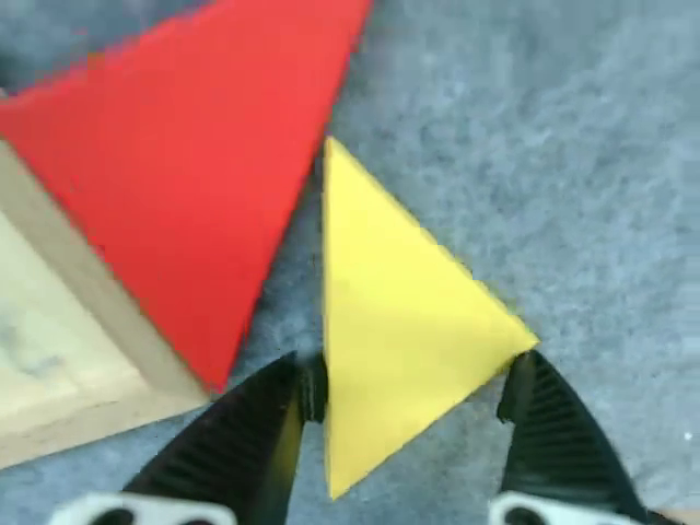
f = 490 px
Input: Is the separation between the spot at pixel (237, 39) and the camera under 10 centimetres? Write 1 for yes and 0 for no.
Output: 1
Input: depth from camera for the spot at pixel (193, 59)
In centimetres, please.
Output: 7.9 centimetres or so.
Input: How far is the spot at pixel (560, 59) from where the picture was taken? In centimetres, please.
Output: 8.6 centimetres or so.
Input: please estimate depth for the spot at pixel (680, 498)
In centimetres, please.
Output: I'd say 15.2 centimetres.
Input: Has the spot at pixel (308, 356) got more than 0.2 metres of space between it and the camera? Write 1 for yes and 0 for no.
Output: 0
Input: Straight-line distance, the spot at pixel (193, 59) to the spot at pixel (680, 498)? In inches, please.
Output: Just about 7.0 inches.
